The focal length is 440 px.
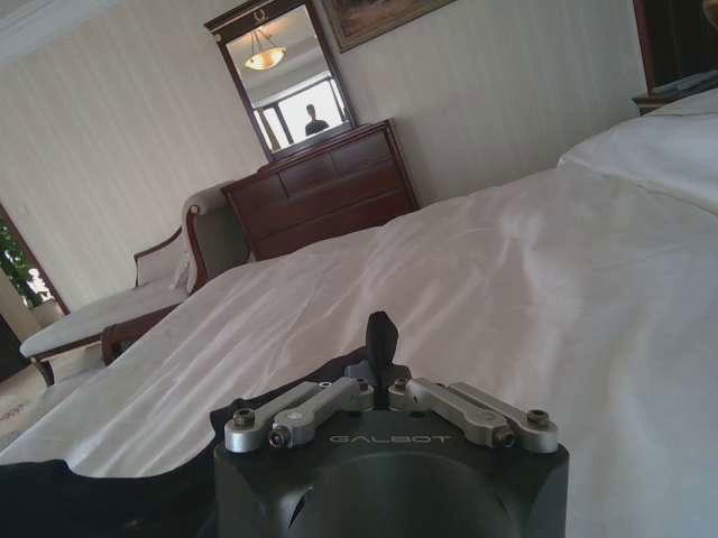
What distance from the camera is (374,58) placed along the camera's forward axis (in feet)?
9.53

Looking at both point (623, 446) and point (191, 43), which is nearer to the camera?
point (623, 446)

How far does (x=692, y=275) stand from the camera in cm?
44.6

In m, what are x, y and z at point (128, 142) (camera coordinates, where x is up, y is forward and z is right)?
(0.984, 3.311, -1.711)

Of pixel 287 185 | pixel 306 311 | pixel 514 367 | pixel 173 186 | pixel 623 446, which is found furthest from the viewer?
pixel 173 186

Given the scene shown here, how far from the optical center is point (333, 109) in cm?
300.9

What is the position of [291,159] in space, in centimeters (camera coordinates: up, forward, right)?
(69.7, 271.5, -38.9)

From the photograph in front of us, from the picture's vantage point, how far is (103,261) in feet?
12.14

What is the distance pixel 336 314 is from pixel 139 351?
477 millimetres

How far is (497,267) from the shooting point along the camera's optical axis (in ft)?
2.20

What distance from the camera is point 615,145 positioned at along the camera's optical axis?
0.95 meters

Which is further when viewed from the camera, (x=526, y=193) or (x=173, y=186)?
(x=173, y=186)

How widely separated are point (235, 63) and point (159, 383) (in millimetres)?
2791

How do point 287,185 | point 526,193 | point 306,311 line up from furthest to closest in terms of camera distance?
point 287,185 → point 526,193 → point 306,311

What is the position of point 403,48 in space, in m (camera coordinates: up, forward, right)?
(1.465, 2.860, 0.320)

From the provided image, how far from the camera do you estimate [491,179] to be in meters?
3.06

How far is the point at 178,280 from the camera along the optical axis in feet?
9.53

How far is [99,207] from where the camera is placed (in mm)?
3535

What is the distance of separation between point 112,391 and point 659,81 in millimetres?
3229

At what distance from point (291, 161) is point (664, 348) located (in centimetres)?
255.0

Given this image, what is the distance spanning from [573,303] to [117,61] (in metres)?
3.61

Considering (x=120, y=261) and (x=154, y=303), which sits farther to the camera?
(x=120, y=261)

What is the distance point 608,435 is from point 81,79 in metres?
3.92
